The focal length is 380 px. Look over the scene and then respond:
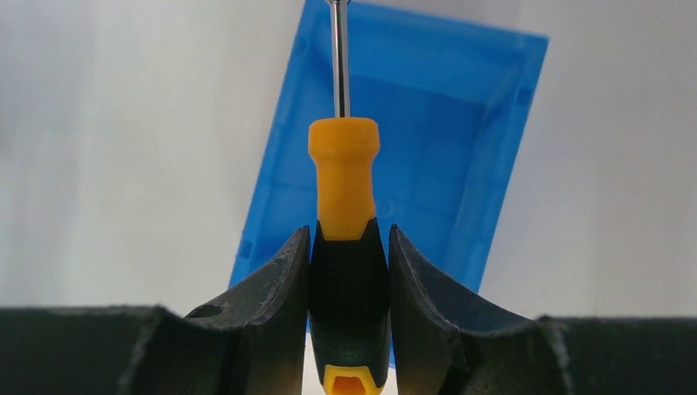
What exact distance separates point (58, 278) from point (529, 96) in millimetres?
479

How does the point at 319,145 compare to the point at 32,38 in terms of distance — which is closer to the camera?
the point at 319,145

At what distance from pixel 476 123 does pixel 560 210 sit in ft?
0.336

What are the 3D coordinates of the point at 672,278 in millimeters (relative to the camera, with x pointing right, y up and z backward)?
(262, -66, -297)

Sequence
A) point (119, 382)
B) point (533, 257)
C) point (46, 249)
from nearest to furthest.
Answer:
point (119, 382), point (533, 257), point (46, 249)

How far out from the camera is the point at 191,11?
0.386 metres

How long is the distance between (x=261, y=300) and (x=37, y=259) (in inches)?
18.11

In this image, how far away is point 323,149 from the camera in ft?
0.403

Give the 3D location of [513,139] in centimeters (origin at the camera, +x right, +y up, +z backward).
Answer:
(9.6, 3.4, -21.8)

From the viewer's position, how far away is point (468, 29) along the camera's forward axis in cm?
22.3

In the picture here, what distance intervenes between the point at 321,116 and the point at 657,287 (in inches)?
12.00

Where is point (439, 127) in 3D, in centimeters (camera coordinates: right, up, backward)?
(8.0, 6.2, -33.1)

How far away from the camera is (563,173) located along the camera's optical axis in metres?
0.314

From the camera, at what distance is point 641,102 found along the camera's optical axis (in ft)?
0.997

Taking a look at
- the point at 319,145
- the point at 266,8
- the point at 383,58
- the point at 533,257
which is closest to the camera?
the point at 319,145

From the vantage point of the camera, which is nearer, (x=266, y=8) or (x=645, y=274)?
(x=645, y=274)

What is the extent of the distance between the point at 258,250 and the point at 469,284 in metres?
0.134

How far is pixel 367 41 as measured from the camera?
0.264 m

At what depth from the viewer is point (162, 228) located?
38.3 cm

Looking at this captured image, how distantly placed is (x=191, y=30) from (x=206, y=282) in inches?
10.09

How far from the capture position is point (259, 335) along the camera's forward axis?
0.060m

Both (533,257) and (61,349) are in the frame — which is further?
(533,257)

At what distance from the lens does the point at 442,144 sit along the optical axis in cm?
33.1
